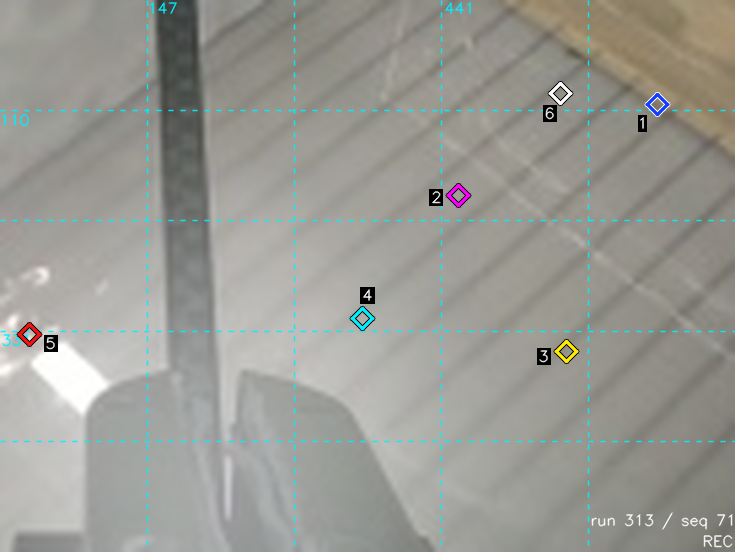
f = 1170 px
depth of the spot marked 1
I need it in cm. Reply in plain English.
Looks like 26.4 cm.
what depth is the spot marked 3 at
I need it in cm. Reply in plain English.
It's roughly 22.9 cm from the lens.
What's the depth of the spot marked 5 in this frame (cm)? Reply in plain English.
Roughly 21.4 cm from the viewpoint.
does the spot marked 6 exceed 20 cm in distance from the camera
yes
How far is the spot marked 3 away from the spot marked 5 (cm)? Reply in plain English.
Just about 10.0 cm.
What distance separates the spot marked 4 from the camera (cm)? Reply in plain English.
About 22.6 cm.
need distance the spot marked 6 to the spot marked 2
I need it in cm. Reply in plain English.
3.5 cm
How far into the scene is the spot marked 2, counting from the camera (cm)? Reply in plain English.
Looks like 24.5 cm.
